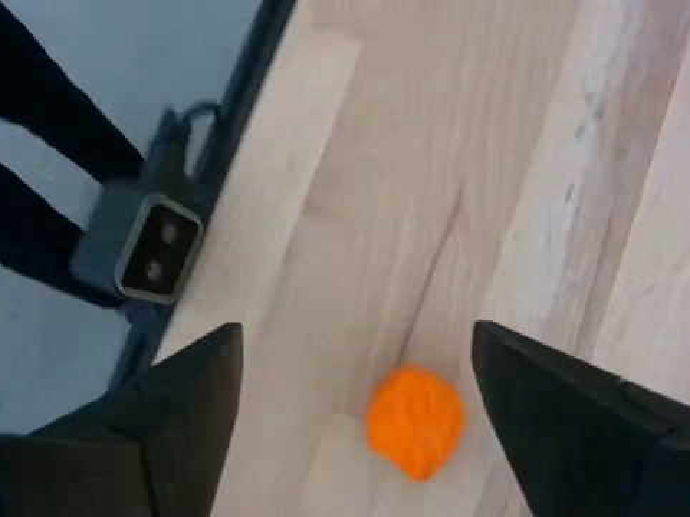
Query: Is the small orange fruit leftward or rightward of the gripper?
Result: Relative to my fingers, the small orange fruit is on my right.
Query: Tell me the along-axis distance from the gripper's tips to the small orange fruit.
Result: For the fingertips to be even with the small orange fruit, the arm must advance 0.044 m.
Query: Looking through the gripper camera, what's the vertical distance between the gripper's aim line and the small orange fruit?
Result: The gripper's vertical error to the small orange fruit, expressed in its own frame, is 0.061 m down.
